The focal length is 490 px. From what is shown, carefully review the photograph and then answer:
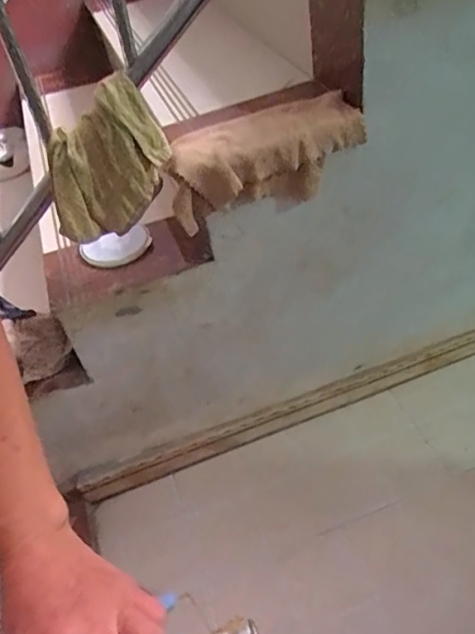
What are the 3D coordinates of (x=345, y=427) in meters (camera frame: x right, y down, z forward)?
(0.262, 0.268, 1.185)

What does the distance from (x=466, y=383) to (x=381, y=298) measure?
0.559 meters

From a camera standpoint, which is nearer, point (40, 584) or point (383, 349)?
point (40, 584)

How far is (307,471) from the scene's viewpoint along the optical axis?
111.5 centimetres

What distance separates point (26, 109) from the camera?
113.3 cm

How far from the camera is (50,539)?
1.145 ft

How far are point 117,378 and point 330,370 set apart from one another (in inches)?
21.02

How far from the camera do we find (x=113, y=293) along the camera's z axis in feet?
2.602

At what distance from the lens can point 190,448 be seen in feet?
3.543

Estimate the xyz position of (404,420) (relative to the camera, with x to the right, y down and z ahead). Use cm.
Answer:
(40.8, 25.4, 119.8)

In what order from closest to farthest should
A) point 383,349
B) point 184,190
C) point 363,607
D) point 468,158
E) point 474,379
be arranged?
point 184,190
point 363,607
point 468,158
point 383,349
point 474,379

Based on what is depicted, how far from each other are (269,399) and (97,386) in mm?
404

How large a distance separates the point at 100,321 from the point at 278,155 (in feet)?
1.234

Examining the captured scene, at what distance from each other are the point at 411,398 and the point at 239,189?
1.102m

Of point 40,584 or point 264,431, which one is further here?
point 264,431

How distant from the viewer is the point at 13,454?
34.7 cm

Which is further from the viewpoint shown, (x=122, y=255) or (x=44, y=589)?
(x=122, y=255)

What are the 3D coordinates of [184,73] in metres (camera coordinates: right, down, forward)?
(-0.092, -0.425, 0.853)

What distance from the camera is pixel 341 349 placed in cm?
116.8

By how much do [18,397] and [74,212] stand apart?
38.0 cm

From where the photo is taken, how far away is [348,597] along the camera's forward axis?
3.136 feet

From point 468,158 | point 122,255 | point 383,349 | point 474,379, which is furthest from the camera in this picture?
point 474,379

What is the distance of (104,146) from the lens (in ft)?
2.038
